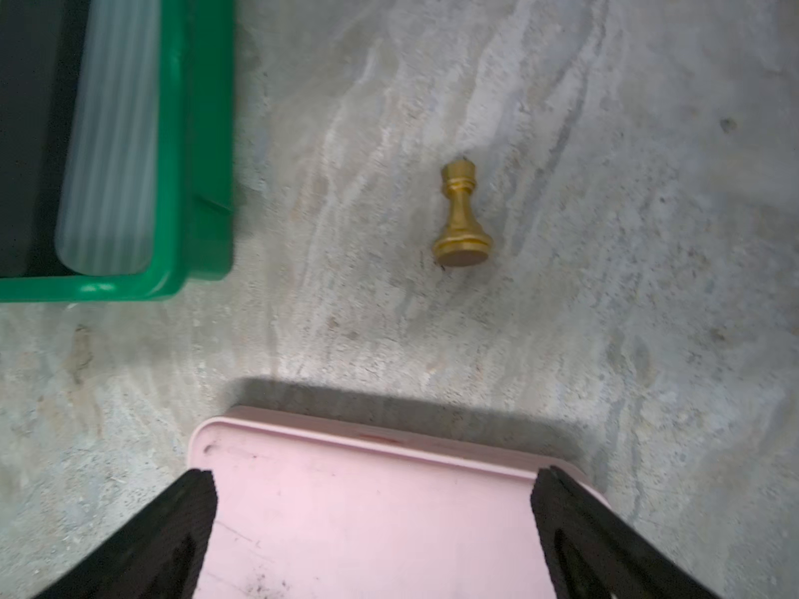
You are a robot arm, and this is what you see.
How far ahead of your fingertips is the pink pencil case near column 373, row 517, counting only the way the gripper faces? Answer in cm. Tell me briefly.
4.8 cm forward.
Distance and direction, both horizontal and vertical, from the gripper's aim to the green storage box near column 191, row 155? Answer in cm. Answer in a sentence.
Shift it 8.2 cm left and 7.3 cm up.
Ignoring left-right and up-down, how far ahead of the fingers along the gripper's axis is the green storage box near column 191, row 155? Answer in cm. Tell me briefly.
10.1 cm in the pointing direction.
With depth held fixed, what translation aligns the gripper with the pink pencil case near column 373, row 517? Answer in cm. Answer in a sentence.
Shift it 0.3 cm right and 9.0 cm down.
